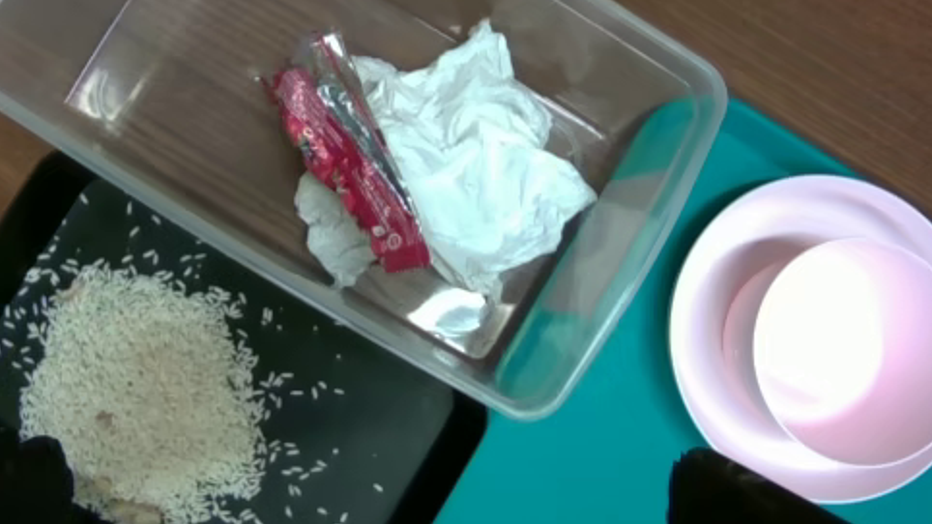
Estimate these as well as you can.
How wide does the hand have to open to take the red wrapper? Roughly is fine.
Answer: roughly 4 cm
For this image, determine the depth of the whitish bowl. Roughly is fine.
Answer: roughly 37 cm
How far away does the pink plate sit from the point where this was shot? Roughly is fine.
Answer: roughly 37 cm
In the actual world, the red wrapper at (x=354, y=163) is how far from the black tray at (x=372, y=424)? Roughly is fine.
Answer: roughly 15 cm
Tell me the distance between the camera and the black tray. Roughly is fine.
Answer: roughly 36 cm
